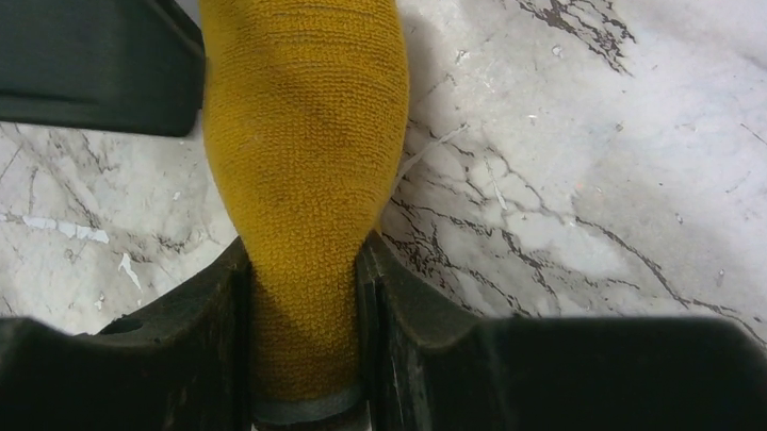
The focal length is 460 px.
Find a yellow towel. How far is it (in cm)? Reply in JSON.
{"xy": [305, 100], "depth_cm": 11.3}
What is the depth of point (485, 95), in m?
0.152
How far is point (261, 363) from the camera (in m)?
0.110
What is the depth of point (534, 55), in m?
0.146
